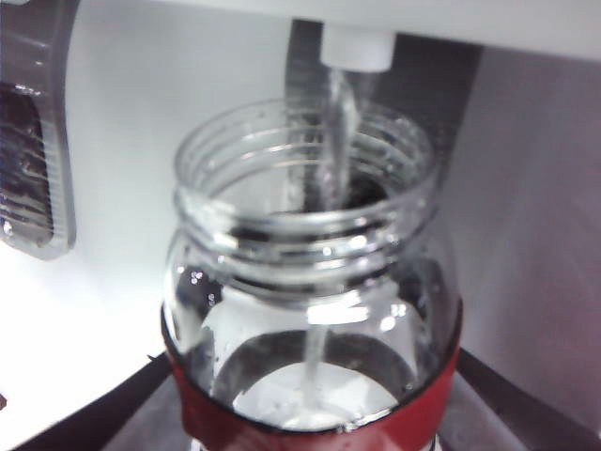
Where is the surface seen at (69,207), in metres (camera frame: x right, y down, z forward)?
(-0.077, -0.006, 0.140)

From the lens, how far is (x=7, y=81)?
0.394ft

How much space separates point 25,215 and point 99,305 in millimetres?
110

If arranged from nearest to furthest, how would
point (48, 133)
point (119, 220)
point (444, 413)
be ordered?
point (444, 413) < point (48, 133) < point (119, 220)

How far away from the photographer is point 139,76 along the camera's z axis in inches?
5.00

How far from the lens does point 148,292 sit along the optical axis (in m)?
0.210

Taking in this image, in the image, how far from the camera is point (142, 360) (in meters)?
0.249

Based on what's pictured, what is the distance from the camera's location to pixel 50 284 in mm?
219

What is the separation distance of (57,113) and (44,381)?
0.590ft

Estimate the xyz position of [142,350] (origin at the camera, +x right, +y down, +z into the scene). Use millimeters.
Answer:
(-93, 72, 245)

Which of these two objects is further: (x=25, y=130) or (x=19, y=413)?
(x=19, y=413)

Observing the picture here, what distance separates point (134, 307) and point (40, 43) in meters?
0.143

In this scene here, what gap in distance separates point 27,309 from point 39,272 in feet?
0.074

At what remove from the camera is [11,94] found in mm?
122

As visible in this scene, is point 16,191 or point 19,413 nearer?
point 16,191

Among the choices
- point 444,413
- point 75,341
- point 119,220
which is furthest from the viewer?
point 75,341

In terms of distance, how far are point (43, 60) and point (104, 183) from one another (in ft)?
0.168

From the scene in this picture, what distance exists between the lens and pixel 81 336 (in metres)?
0.245

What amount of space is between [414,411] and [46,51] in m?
0.125

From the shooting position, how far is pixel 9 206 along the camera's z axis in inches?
5.54

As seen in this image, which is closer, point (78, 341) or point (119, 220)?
point (119, 220)

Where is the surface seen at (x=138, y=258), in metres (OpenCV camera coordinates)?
(-0.076, 0.015, 0.194)

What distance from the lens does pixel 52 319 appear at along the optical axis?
0.229m
